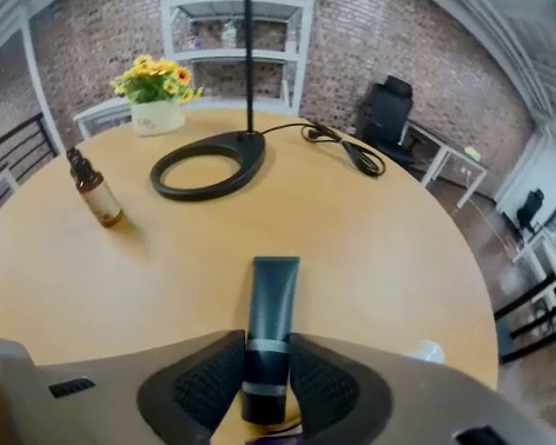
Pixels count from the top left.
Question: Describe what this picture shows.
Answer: A gripper is positioned at a dark tube on a round wooden table, with a dropper bottle, a pot of yellow flowers and a black ring-shaped stand further back in a room with brick walls.

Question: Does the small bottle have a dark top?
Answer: Yes, it does

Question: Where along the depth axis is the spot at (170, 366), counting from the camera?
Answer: Roughly 2.0 inches.

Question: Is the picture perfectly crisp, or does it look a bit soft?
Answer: A bit soft

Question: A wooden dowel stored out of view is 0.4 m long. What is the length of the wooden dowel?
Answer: 0.4 m

